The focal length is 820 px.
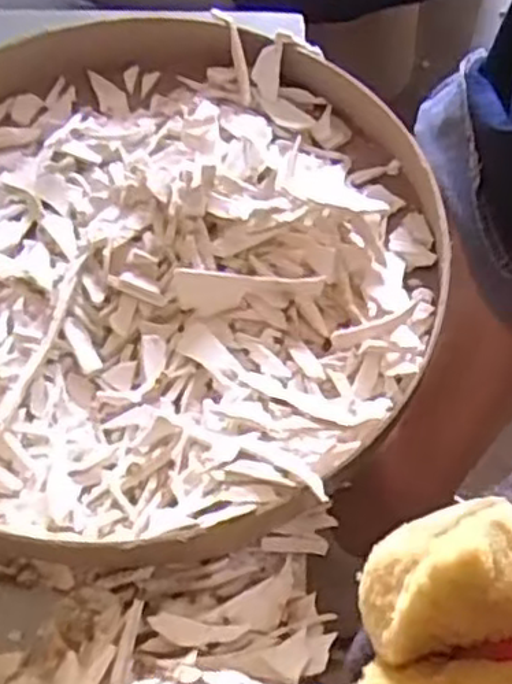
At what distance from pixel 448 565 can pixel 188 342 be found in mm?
210

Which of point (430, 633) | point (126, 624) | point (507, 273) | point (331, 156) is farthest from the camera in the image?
point (331, 156)

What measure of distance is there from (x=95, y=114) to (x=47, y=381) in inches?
6.75

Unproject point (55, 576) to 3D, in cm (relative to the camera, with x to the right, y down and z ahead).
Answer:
(-8.8, 10.4, 38.4)

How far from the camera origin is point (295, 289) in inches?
15.93

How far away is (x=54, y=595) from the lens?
0.382 m

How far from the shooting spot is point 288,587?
1.224ft

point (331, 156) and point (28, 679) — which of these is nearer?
point (28, 679)

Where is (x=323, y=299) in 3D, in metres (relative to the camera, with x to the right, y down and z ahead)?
(0.035, -0.022, 0.410)

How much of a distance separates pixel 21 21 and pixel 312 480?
0.385 metres

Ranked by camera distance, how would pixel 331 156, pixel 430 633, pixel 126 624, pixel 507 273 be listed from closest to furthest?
pixel 430 633 → pixel 126 624 → pixel 507 273 → pixel 331 156

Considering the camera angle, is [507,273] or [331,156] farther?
[331,156]

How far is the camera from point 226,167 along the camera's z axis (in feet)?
1.416

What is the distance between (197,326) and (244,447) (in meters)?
0.078

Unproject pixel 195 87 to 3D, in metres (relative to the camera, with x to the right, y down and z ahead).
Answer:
(-0.036, -0.153, 0.488)

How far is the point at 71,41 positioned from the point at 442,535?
0.381 metres

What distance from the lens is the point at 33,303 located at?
1.384ft

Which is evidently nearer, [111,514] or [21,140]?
[111,514]

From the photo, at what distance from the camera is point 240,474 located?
1.153 ft

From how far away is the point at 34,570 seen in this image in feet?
1.267

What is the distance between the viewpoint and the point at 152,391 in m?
0.398

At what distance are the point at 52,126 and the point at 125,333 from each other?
14.7cm

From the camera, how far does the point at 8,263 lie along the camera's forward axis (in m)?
0.435
